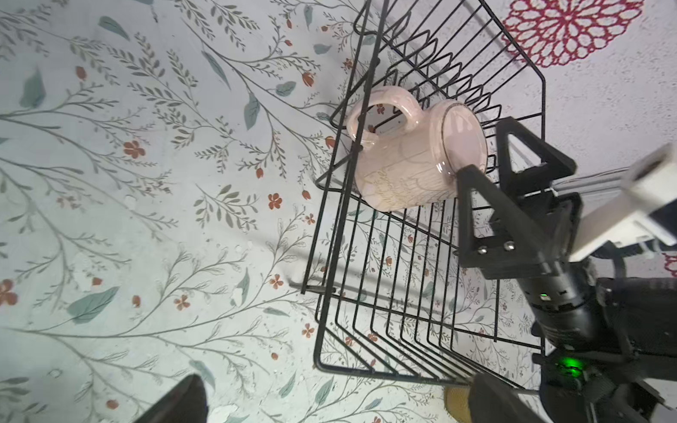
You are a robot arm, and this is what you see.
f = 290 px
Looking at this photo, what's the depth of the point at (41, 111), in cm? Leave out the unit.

22.1

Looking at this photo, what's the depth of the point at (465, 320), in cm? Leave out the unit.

46.3

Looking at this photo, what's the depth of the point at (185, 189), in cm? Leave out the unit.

26.6

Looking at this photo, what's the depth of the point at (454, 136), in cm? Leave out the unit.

26.1

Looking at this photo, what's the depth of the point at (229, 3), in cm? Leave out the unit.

31.8

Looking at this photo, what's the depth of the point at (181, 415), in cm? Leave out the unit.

7.7

